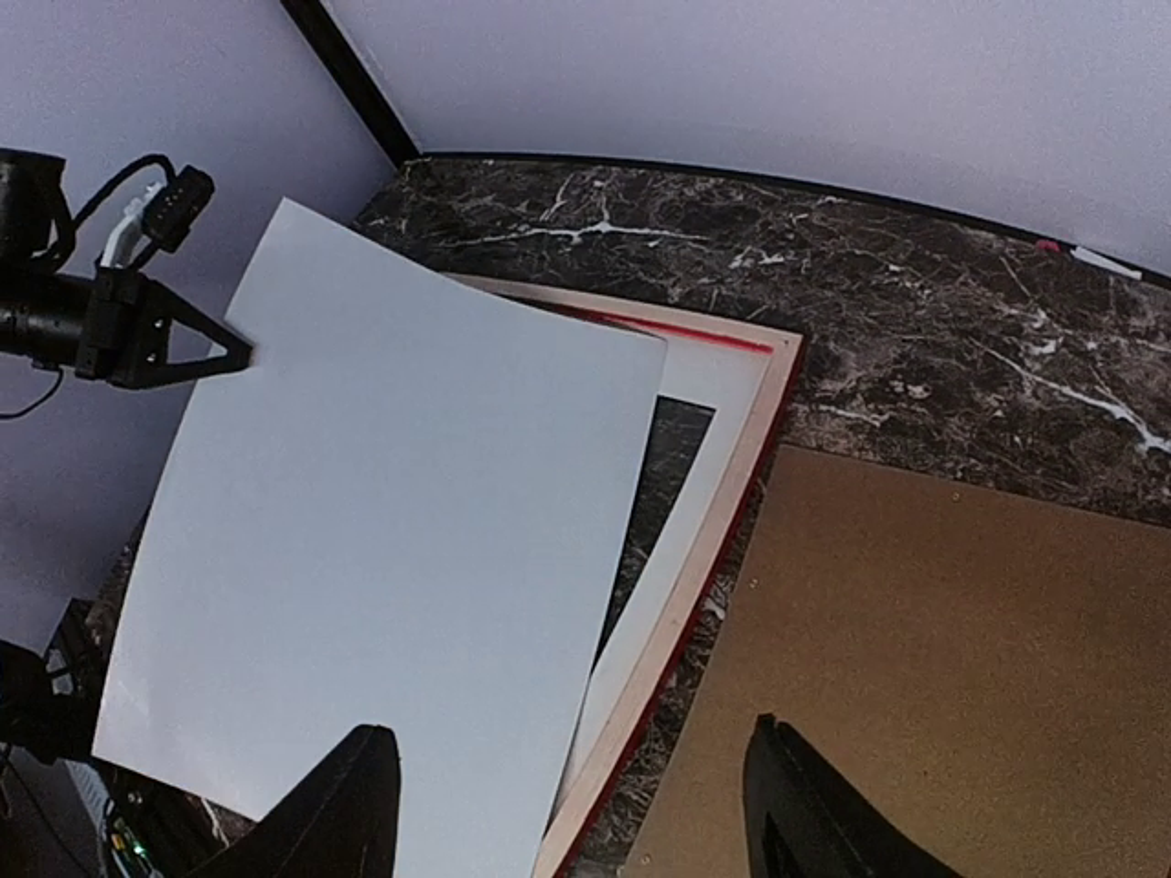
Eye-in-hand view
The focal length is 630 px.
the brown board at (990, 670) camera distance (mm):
268
